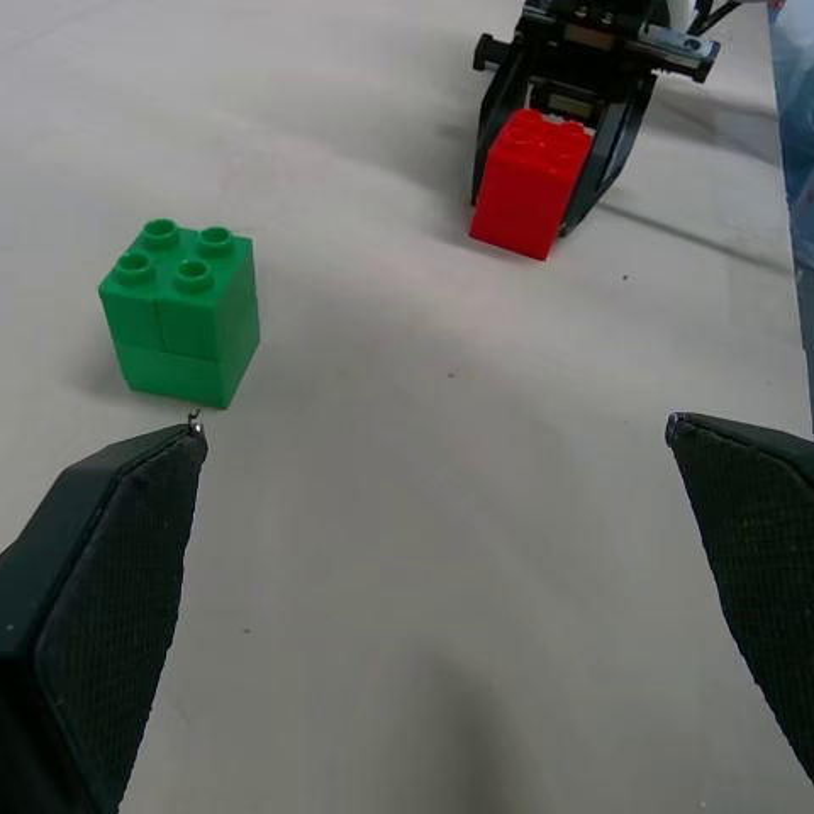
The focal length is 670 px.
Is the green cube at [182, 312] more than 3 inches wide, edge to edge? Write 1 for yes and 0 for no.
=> 0
